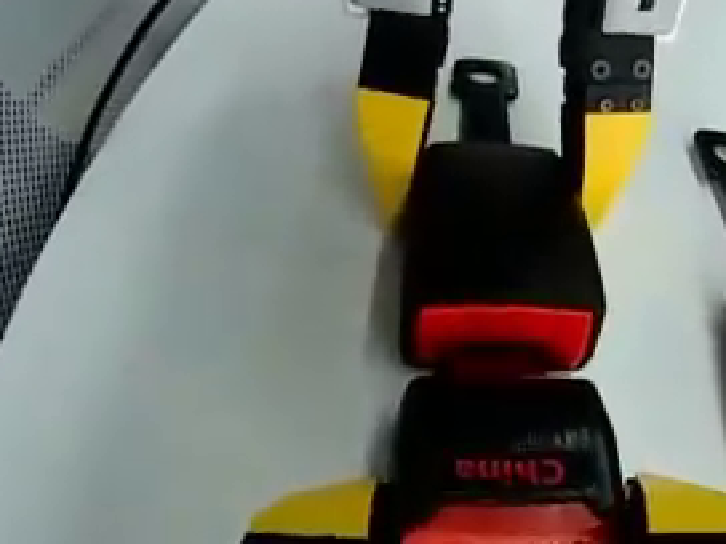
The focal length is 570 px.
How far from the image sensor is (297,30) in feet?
0.928

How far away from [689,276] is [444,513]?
12.5 centimetres

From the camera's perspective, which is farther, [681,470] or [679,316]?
[679,316]

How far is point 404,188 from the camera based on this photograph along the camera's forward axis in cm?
16.9

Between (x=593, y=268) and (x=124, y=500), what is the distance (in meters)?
0.141

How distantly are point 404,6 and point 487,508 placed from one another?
12.6 cm

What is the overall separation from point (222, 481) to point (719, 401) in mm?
142

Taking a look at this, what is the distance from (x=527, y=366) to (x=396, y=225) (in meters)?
0.071

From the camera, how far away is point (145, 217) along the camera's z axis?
0.199 meters

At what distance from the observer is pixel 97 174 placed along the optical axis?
21.7cm

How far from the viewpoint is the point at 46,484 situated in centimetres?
13.7

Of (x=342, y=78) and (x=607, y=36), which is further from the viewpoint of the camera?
(x=342, y=78)

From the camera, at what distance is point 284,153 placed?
21.7cm

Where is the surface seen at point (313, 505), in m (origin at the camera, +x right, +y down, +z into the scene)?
(-0.011, 0.043, 0.099)

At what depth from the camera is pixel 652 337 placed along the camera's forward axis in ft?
0.511

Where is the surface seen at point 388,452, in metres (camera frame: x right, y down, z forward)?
(0.005, 0.046, 0.141)

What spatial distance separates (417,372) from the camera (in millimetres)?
156

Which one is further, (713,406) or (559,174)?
(559,174)

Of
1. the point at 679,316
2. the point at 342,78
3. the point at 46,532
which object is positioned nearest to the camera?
the point at 46,532

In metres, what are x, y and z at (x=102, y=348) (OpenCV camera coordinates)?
(-0.083, 0.024, 0.165)

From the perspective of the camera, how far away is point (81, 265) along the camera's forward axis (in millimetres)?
187

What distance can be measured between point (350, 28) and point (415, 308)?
0.661ft

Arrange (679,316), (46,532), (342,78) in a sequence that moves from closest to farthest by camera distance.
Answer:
(46,532)
(679,316)
(342,78)
